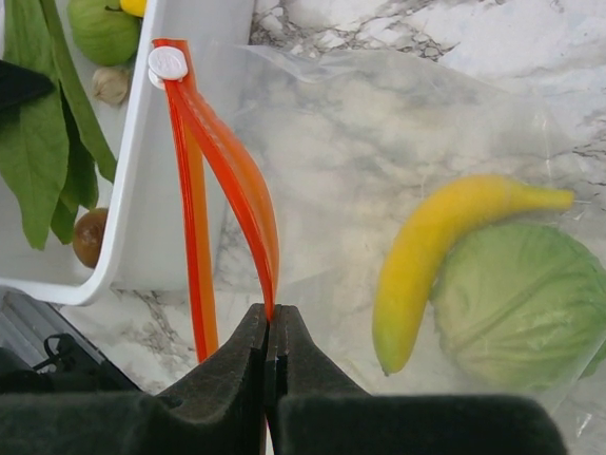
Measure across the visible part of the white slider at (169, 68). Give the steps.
True span: about 1.3 cm
Edge pixels: (150, 68), (187, 68)
Span in pixels = 187 - 150 = 37 px
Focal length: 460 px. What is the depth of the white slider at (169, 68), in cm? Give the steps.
Depth = focal length * true span / span in pixels = 460 * 1.3 / 37 = 16.2 cm
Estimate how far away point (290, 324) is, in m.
0.120
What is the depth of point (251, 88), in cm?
48.9
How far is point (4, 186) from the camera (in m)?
0.541
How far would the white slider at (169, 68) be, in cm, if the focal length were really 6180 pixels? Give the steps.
Depth = focal length * true span / span in pixels = 6180 * 1.3 / 37 = 217.1 cm
